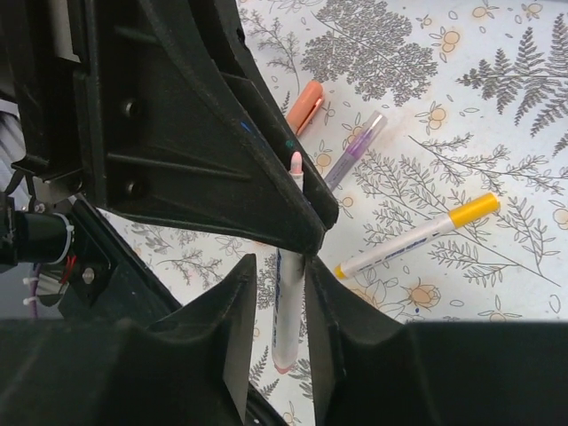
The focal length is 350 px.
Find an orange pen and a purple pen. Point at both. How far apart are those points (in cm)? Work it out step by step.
Orange pen: at (311, 99), depth ≈ 29.0 cm
Purple pen: at (375, 123), depth ≈ 27.2 cm
Offset in the image plane ≈ 5.5 cm
Depth offset = 29.0 − 27.2 = 1.8 cm
Total distance = √(offset in the image plane² + depth offset²) = √(5.5² + 1.8²) = 5.8 cm
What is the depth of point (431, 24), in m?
0.268
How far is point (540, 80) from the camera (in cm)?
23.0
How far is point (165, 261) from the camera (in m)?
0.369
